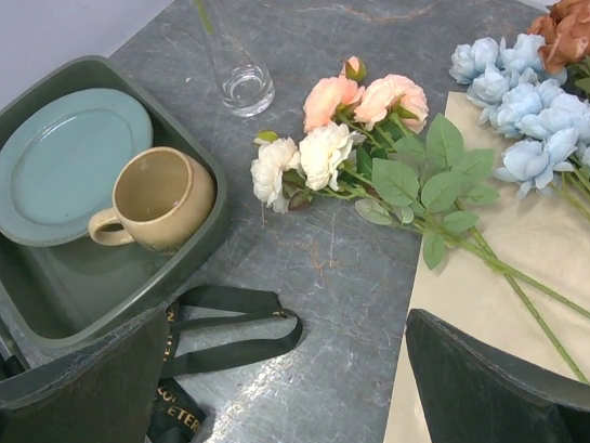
1. If this photo were turned upside down, would the light blue bloom near [529, 161] show up to the left or right of the vase near [241, 75]?
left
2. Someone faces the lens and wants the vase near [241, 75]. Starting from the light blue bloom near [529, 161], which way should they reach, their right or left?
right
3. Which half, top or bottom, does the orange-tan paper near [535, 233] occupy after the frame is given a three-quarter turn anticlockwise?
bottom
